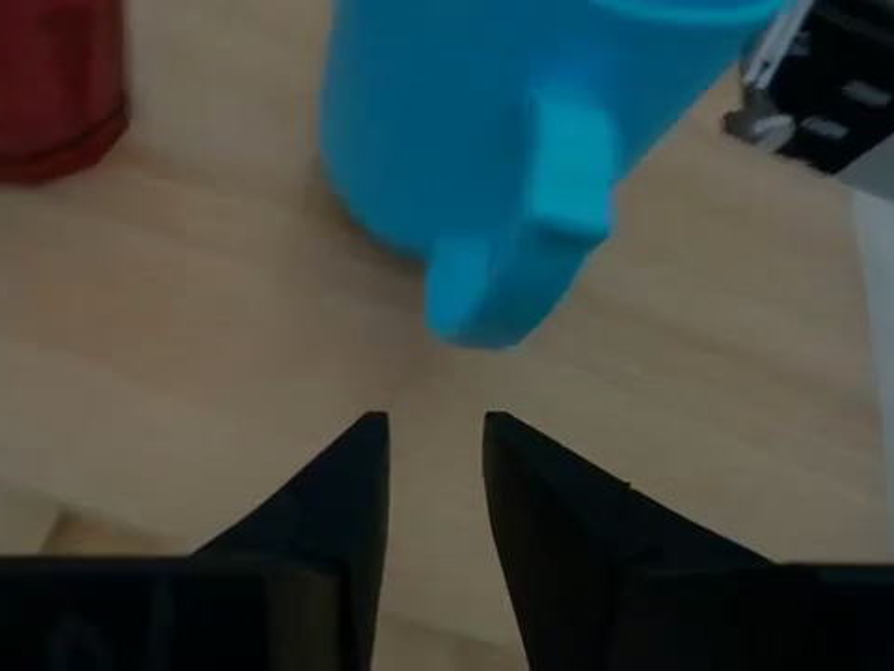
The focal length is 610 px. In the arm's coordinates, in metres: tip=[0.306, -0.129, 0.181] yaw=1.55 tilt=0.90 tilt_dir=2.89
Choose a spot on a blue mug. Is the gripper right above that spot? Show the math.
Blue mug: pixel (501, 101)
Spot straight below the gripper: (386, 497)
Gap right in the picture ≈ 0.000 m
Gap up in the picture ≈ 0.048 m
Picture right, in the arm's axes = (cos(yaw), sin(yaw)) = (cos(1.55), sin(1.55)) = (0.021, 1.000)
Picture up, in the arm's axes = (-sin(yaw), cos(yaw)) = (-1.000, 0.021)
Move = gap right × picture right + gap up × picture up = 0.000 × (0.021, 1.000) + 0.048 × (-1.000, 0.021) = (-0.048, 0.001) m
Target = tip + move = (0.306, -0.129) + (-0.048, 0.001) = (0.258, -0.128) m
Length of the move = √((-0.048)² + 0.001²) = 0.048 m
Lined up (within 0.02 m)? 0.048 ≥ 0.02, so no
